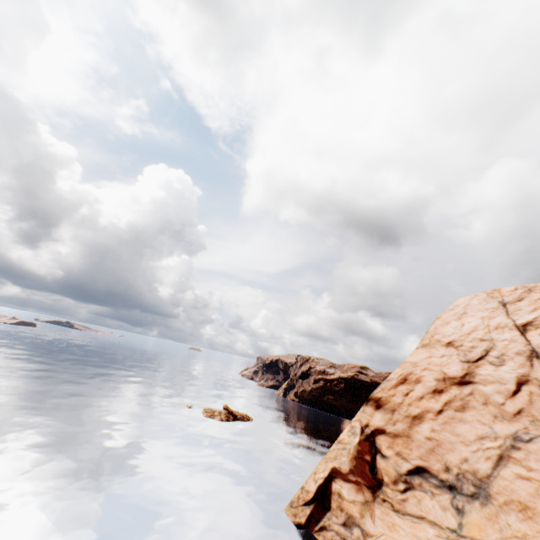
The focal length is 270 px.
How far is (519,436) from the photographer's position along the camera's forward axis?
22.9m

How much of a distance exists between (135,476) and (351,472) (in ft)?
67.7

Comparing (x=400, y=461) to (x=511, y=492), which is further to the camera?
(x=400, y=461)

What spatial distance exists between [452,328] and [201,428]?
39.8m

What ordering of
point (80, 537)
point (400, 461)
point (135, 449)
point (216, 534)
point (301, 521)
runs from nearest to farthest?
point (80, 537) → point (216, 534) → point (301, 521) → point (400, 461) → point (135, 449)

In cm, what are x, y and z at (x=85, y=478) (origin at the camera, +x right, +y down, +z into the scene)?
(-1597, 1809, 2339)

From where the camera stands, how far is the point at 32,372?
5506cm

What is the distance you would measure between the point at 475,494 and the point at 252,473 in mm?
21560

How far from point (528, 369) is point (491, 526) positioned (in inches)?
546

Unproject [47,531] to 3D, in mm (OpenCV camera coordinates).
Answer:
(-14076, 16586, 17094)

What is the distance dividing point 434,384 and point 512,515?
12395 millimetres

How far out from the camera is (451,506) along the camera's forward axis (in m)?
23.3

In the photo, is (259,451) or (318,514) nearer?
(318,514)

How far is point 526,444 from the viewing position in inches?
874

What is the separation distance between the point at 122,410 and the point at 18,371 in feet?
91.3

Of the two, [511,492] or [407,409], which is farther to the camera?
[407,409]

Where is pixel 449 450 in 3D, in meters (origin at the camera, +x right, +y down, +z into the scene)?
(17.39, 17.47, 26.19)

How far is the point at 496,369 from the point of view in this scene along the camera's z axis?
28094 mm

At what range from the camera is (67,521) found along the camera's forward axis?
18250mm

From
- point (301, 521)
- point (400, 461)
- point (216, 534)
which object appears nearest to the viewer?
point (216, 534)

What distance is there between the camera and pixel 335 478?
83.0ft

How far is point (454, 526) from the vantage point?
22344 millimetres

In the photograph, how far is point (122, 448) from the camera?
3053 centimetres
